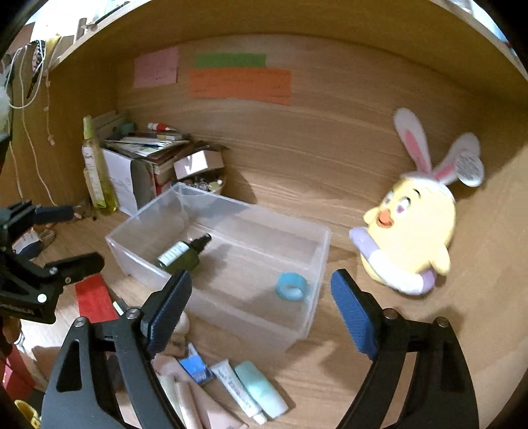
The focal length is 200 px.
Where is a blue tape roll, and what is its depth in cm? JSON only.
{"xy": [290, 287], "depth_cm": 24.4}
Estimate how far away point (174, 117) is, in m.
0.378
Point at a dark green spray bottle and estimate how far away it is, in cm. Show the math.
Location: (181, 254)
Edges: (180, 241), (189, 271)
Size in pixels = √((189 − 180)² + (271 − 241)²) = 31 px
Physical size ≈ 4.2 cm
Depth = focal length × physical size ÷ size in pixels = 200 × 4.2 ÷ 31 = 27.1 cm
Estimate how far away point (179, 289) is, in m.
0.090
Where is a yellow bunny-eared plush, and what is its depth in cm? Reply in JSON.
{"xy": [412, 237], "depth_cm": 20.5}
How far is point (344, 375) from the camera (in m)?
0.171
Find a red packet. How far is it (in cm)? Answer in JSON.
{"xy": [94, 297], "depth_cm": 19.3}
